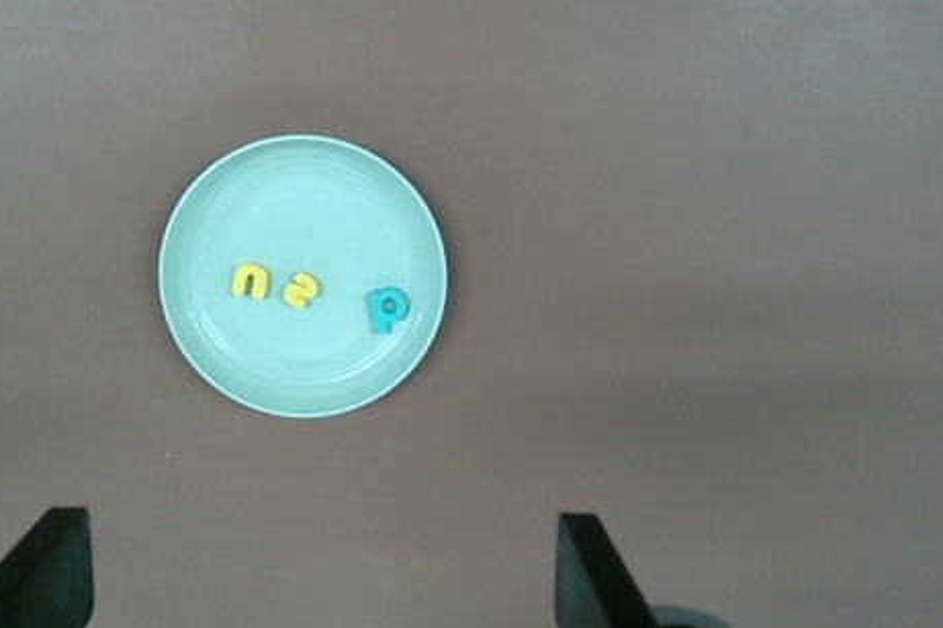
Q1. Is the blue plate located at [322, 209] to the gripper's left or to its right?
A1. left

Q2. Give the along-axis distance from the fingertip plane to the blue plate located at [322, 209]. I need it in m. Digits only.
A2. 0.402

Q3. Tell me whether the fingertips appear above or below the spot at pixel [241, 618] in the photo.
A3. above

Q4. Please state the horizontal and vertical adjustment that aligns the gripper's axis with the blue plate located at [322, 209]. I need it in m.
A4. 0.029 left, then 0.037 up

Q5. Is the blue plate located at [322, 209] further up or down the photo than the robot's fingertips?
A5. up

